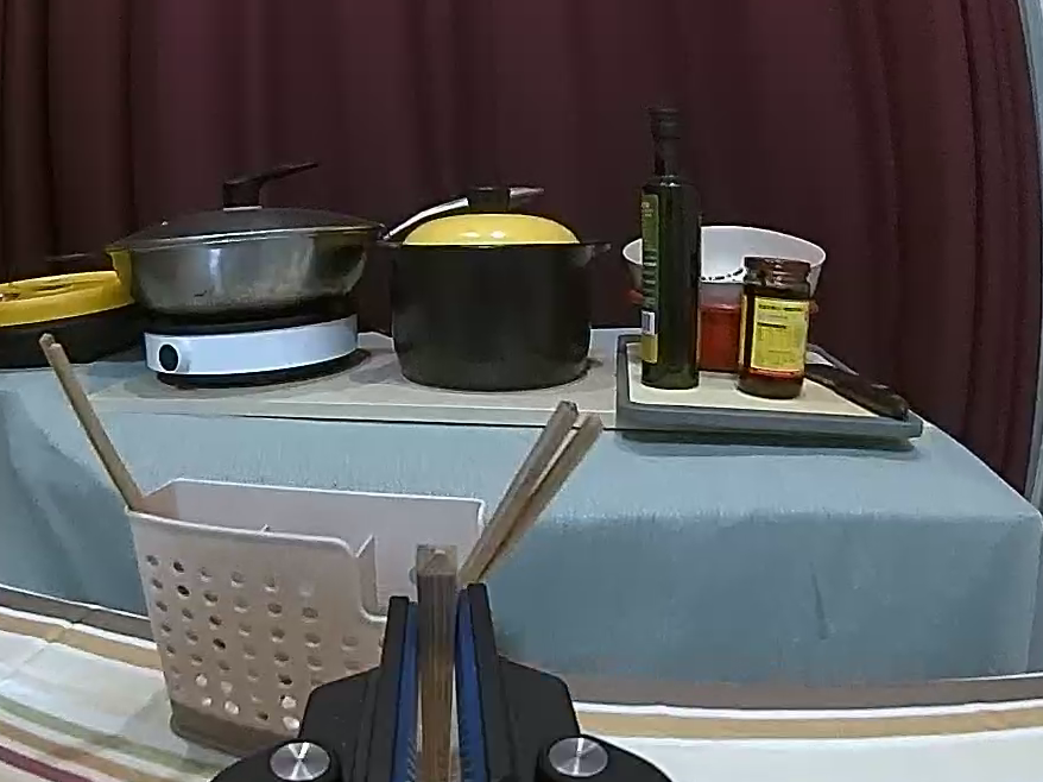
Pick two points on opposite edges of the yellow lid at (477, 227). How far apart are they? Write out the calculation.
Actual size ~ 15.7 cm
Endpoints: (417, 227), (569, 229)
Size in pixels = sqrt((569 - 417)**2 + (229 - 227)**2) = 152 px
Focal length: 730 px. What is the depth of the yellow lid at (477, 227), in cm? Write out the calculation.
Distance = focal length * actual size / size in pixels = 730 * 15.7 / 152 = 75.4 cm
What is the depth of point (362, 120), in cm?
105.3
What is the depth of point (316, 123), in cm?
108.3
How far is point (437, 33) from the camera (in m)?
1.017
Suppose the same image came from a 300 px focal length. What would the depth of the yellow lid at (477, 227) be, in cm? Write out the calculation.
Distance = focal length * actual size / size in pixels = 300 * 15.7 / 152 = 31.0 cm
